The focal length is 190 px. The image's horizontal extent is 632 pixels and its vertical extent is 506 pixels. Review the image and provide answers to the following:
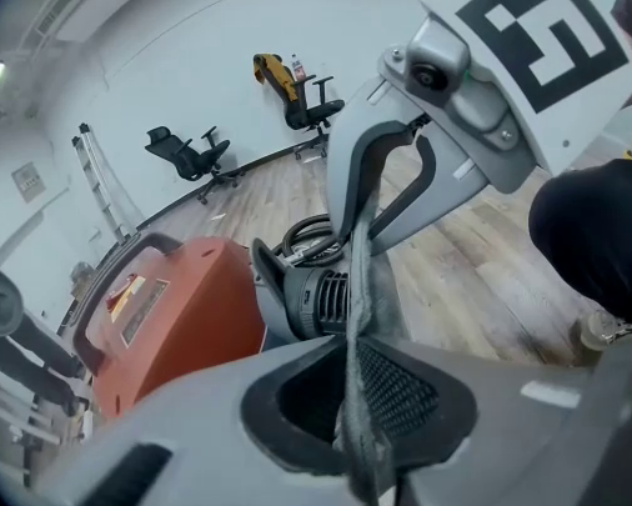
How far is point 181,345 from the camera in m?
0.097

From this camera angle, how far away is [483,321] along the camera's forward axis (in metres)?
0.364

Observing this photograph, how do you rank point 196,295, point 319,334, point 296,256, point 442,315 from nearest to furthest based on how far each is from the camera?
point 196,295 < point 319,334 < point 442,315 < point 296,256

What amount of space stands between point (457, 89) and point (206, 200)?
2584mm

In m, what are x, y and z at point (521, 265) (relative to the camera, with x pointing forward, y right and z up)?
(0.393, 0.654, -0.050)

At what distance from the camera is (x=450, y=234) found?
60.1 cm

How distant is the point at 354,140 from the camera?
0.106 m

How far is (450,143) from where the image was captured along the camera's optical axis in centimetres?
7.9

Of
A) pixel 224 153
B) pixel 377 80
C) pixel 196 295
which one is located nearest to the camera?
pixel 377 80

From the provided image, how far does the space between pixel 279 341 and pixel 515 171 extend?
203 mm

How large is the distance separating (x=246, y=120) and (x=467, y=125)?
2.702 meters

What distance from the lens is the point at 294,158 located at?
2140 mm

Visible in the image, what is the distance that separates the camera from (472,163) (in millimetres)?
77

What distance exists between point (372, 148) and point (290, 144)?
258.4 centimetres

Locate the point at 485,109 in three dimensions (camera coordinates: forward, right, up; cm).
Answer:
(5.2, 7.7, 6.8)

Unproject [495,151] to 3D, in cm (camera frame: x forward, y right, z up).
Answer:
(6.5, 9.4, 5.4)

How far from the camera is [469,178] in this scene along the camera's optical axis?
0.081m

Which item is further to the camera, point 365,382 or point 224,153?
point 224,153

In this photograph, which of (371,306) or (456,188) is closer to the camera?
(456,188)

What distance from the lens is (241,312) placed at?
0.136m

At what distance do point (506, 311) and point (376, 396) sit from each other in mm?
560

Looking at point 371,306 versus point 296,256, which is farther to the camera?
point 296,256

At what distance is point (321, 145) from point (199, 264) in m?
2.283
